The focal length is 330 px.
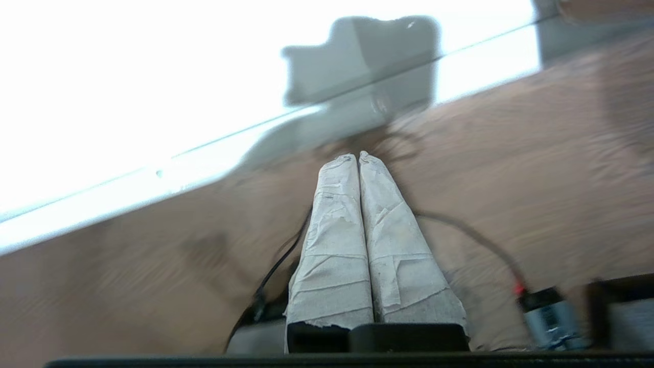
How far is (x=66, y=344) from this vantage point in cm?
115.1

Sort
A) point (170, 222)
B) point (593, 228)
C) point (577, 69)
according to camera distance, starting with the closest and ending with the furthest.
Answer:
point (577, 69), point (593, 228), point (170, 222)

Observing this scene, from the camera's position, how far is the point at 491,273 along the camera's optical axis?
823 mm

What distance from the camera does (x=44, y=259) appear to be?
3.338 ft

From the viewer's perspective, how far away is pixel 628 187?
0.70 metres

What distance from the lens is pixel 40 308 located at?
3.609ft

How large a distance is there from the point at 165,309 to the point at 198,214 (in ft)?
1.25

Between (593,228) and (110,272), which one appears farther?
(110,272)

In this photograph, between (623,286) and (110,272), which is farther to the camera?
(110,272)

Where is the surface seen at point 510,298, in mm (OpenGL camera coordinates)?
(470, -295, -842)

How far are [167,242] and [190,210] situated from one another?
0.14 m

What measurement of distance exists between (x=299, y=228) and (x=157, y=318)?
0.61 metres

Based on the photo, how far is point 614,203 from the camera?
719mm

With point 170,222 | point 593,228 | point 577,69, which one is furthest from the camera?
point 170,222

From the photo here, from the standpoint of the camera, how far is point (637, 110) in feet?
2.12

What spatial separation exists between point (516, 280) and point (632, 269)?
256mm

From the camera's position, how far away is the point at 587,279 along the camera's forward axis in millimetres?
796

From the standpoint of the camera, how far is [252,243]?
888mm

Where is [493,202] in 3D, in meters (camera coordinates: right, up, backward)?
(0.382, -0.041, -0.756)

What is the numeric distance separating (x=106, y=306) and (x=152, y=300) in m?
0.18

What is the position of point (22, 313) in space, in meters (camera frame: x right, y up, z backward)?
(-1.050, -0.441, -1.120)

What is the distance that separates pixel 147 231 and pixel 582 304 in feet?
3.84
